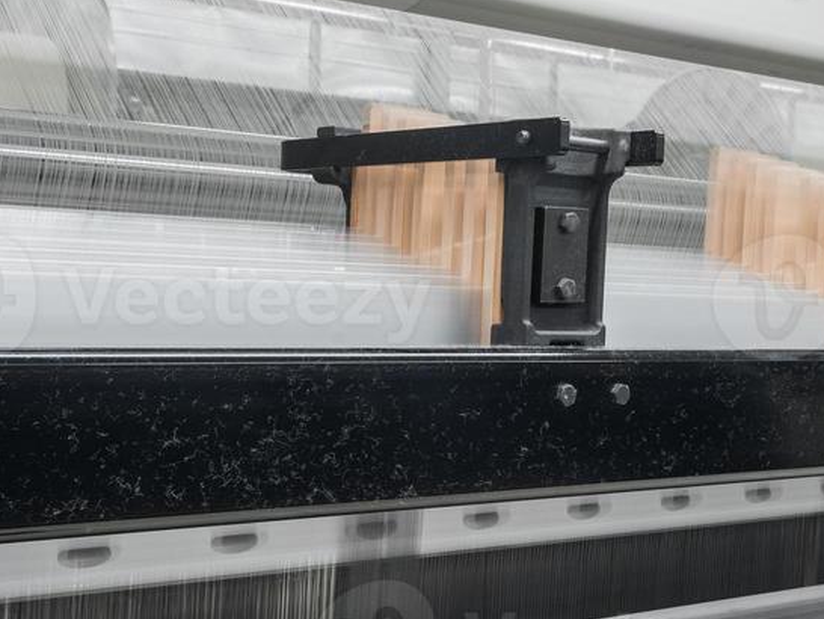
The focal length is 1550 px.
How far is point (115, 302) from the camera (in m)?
1.018
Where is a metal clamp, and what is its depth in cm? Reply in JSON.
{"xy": [531, 206], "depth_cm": 109.6}
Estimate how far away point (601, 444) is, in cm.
105.7
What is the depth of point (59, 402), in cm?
84.3
